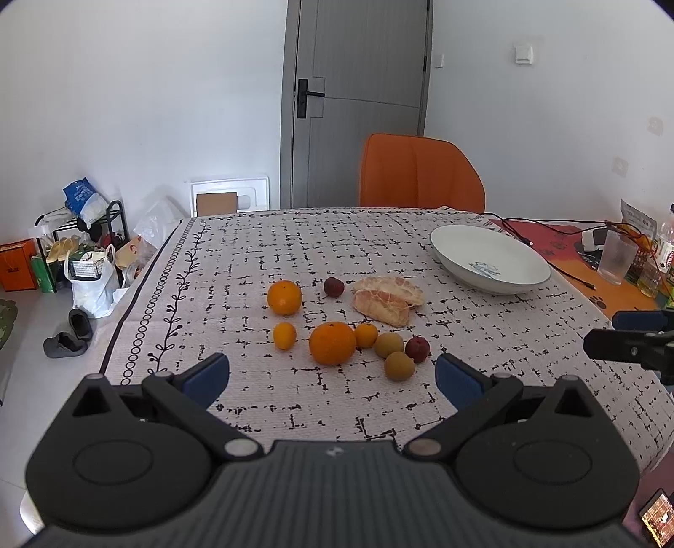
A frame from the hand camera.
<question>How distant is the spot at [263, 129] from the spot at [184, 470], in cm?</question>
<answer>Approx. 181.8 cm.</answer>
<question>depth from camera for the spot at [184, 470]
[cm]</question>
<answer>Approx. 4.8 cm.</answer>
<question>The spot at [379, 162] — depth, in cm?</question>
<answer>Approx. 87.6 cm.</answer>
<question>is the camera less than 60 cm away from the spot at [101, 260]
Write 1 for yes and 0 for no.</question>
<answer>0</answer>
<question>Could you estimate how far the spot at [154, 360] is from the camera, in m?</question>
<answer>Approx. 0.263 m.</answer>
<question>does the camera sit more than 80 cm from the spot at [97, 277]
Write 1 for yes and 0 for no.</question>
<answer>1</answer>
